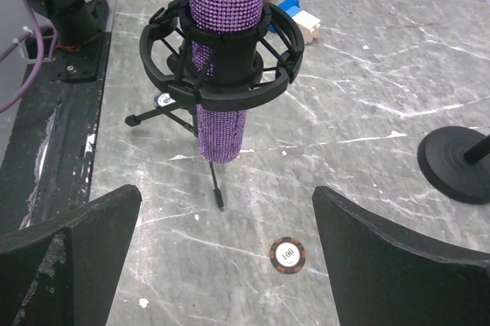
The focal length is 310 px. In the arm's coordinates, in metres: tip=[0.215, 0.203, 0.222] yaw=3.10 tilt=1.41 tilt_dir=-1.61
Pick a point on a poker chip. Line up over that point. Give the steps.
Poker chip: pixel (287, 251)
Spot straight below the gripper: (232, 274)
Gap right in the picture ≈ 0.062 m
Gap up in the picture ≈ 0.025 m
Picture right, in the arm's axes = (cos(yaw), sin(yaw)) = (cos(3.10), sin(3.10)) = (-0.999, 0.042)
Picture up, in the arm's axes = (-sin(yaw), cos(yaw)) = (-0.042, -0.999)
Move = gap right × picture right + gap up × picture up = 0.062 × (-0.999, 0.042) + 0.025 × (-0.042, -0.999) = (-0.063, -0.022) m
Target = tip + move = (0.215, 0.203) + (-0.063, -0.022) = (0.152, 0.181) m
Distance to move = √((-0.063)² + (-0.022)²) = 0.067 m
Lined up to begin with (within 0.02 m)? 0.067 ≥ 0.02, so no
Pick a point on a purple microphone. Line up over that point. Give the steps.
Purple microphone: pixel (226, 8)
Spot straight below the gripper: (232, 274)
Gap right in the picture ≈ 0.002 m
Gap up in the picture ≈ 0.084 m
Picture right, in the arm's axes = (cos(yaw), sin(yaw)) = (cos(3.10), sin(3.10)) = (-0.999, 0.042)
Picture up, in the arm's axes = (-sin(yaw), cos(yaw)) = (-0.042, -0.999)
Move = gap right × picture right + gap up × picture up = 0.002 × (-0.999, 0.042) + 0.084 × (-0.042, -0.999) = (-0.006, -0.084) m
Target = tip + move = (0.215, 0.203) + (-0.006, -0.084) = (0.209, 0.119) m
Distance to move = √((-0.006)² + (-0.084)²) = 0.084 m
Lined up to begin with (within 0.02 m)? 0.084 ≥ 0.02, so no
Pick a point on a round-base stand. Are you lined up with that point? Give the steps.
Round-base stand: pixel (474, 184)
Spot straight below the gripper: (232, 274)
Gap right in the picture ≈ 0.295 m
Gap up in the picture ≈ 0.100 m
Picture right, in the arm's axes = (cos(yaw), sin(yaw)) = (cos(3.10), sin(3.10)) = (-0.999, 0.042)
Picture up, in the arm's axes = (-sin(yaw), cos(yaw)) = (-0.042, -0.999)
Move = gap right × picture right + gap up × picture up = 0.295 × (-0.999, 0.042) + 0.100 × (-0.042, -0.999) = (-0.299, -0.088) m
Target = tip + move = (0.215, 0.203) + (-0.299, -0.088) = (-0.084, 0.115) m
Distance to move = √((-0.299)² + (-0.088)²) = 0.312 m
Lined up (within 0.02 m)? 0.312 ≥ 0.02, so no
